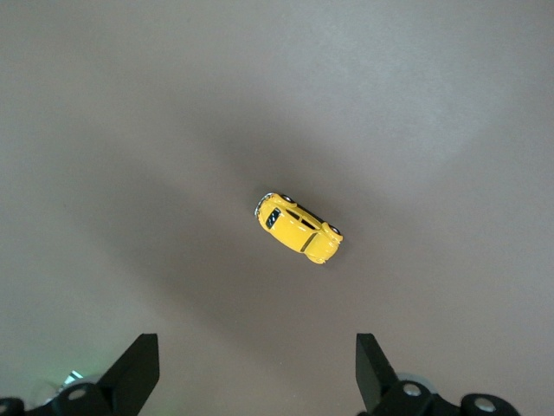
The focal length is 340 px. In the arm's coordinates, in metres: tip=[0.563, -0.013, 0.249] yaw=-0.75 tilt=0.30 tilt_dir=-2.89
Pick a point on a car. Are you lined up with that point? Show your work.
Car: at (299, 229)
Spot straight below the gripper: (306, 191)
Error right in the picture ~ -0.005 m
Error up in the picture ~ -0.033 m
Picture right, in the arm's axes = (cos(yaw), sin(yaw)) = (cos(-0.75), sin(-0.75)) = (0.732, -0.682)
Picture up, in the arm's axes = (-sin(yaw), cos(yaw)) = (0.682, 0.732)
Move = error right * picture right + error up * picture up = -0.005 * (0.732, -0.682) + (-0.033) * (0.682, 0.732) = (-0.026, -0.021) m
New position = tip + move = (0.563, -0.013) + (-0.026, -0.021) = (0.537, -0.034) m
Distance to move = sqrt((-0.026)**2 + (-0.021)**2) = 0.033 m
Lined up (within 0.02 m)? 0.033 >= 0.02, so no
